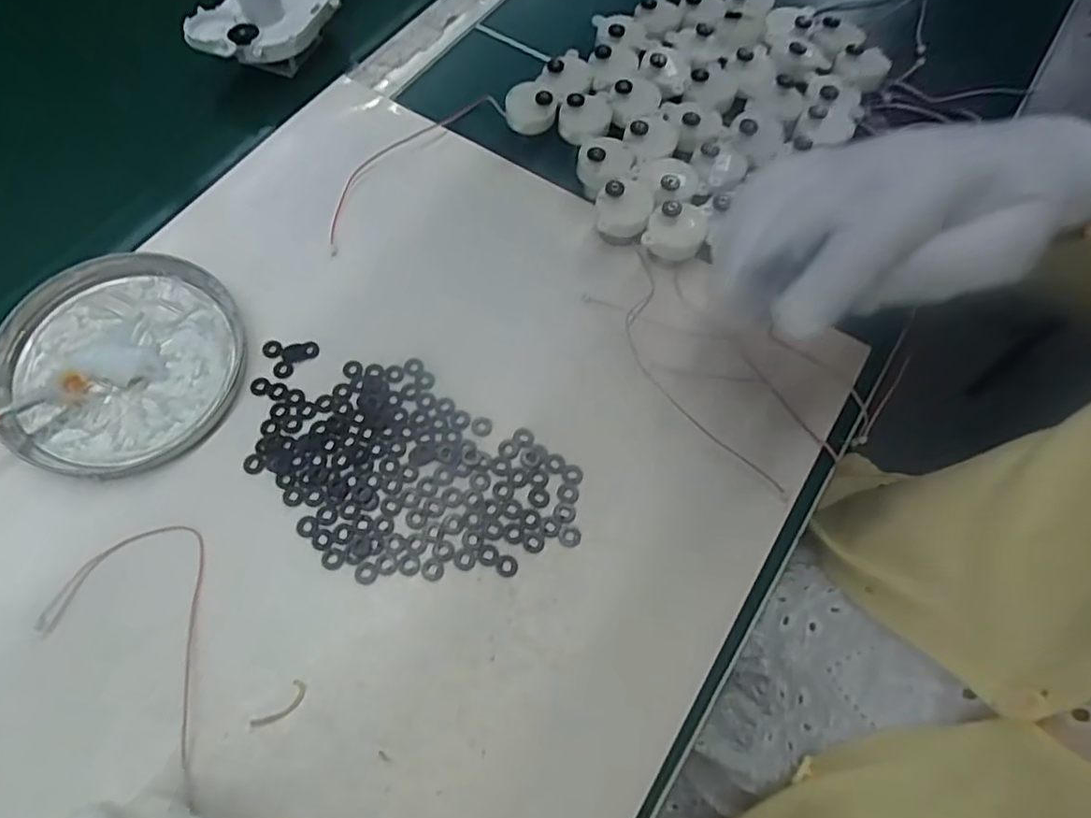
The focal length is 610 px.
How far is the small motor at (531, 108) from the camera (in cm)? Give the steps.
Edge pixels: (531, 81), (531, 136)
True span ≈ 3.5 cm
Span in pixels = 136 - 81 = 55 px
Distance from the camera = focal length * true span / span in pixels = 610 * 3.5 / 55 = 38.8 cm
